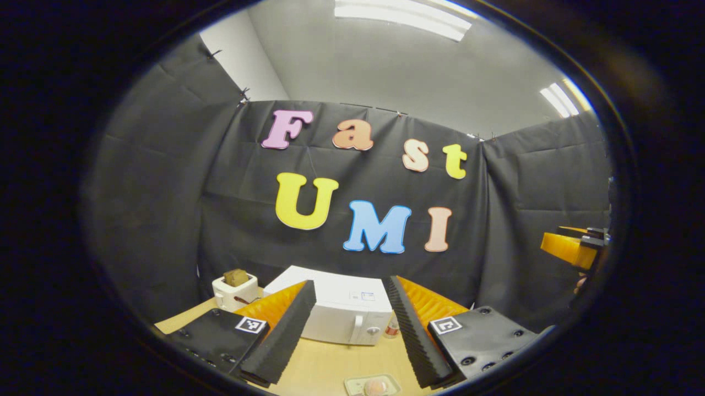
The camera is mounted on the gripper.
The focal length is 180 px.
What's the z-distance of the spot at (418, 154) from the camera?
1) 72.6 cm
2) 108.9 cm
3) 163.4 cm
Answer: 2) 108.9 cm
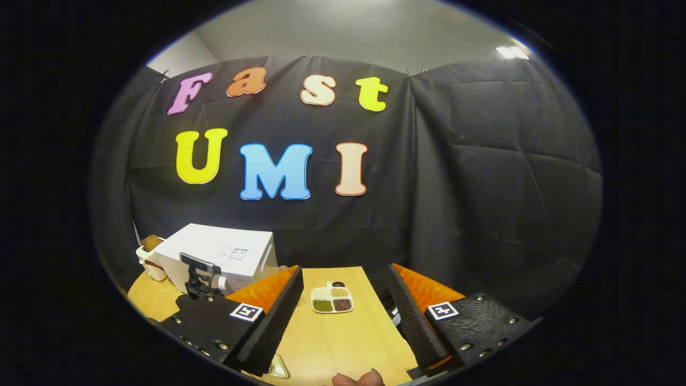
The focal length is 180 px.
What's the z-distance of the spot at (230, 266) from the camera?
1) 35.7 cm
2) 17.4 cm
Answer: 1) 35.7 cm
